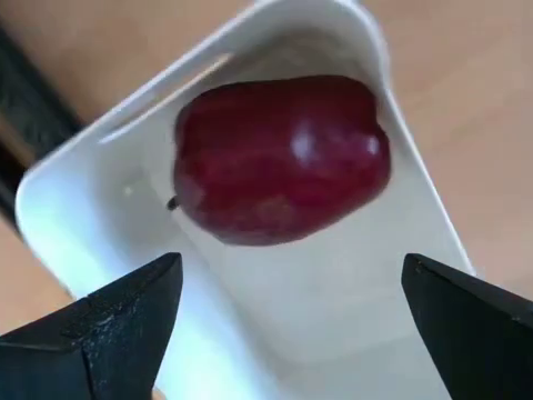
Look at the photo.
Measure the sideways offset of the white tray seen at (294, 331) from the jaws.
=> 13 mm right
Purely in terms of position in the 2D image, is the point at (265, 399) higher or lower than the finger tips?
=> Lower
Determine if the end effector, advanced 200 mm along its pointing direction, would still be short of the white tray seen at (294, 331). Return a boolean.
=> False
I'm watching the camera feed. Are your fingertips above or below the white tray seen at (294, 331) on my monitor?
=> Above
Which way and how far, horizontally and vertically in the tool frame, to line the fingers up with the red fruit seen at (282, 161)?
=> 2 mm left, 29 mm up
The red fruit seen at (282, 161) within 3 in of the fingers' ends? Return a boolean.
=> True
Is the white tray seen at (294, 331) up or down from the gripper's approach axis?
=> Down
